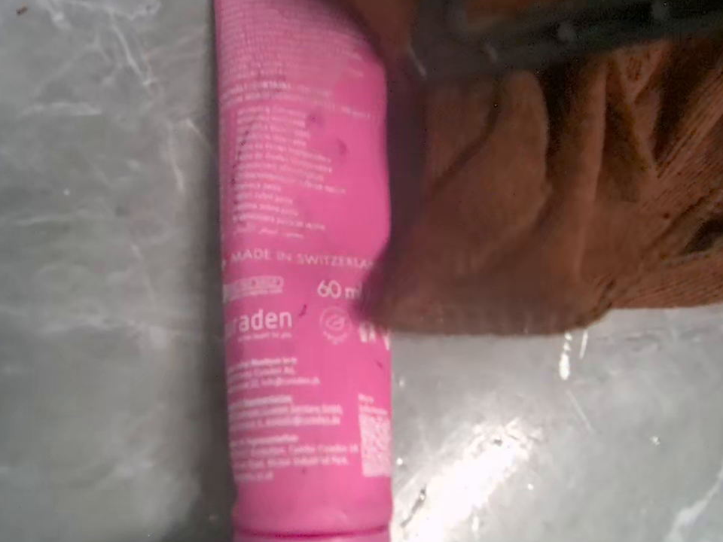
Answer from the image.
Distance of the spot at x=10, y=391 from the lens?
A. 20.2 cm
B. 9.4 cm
B. 9.4 cm

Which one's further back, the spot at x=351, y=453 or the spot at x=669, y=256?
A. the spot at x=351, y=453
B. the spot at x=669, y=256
B. the spot at x=669, y=256

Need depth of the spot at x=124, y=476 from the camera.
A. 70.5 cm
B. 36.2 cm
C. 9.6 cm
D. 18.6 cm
C. 9.6 cm

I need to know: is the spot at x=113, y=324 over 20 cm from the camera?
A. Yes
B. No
B. No

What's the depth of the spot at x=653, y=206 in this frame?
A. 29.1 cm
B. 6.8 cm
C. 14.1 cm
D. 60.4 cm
C. 14.1 cm

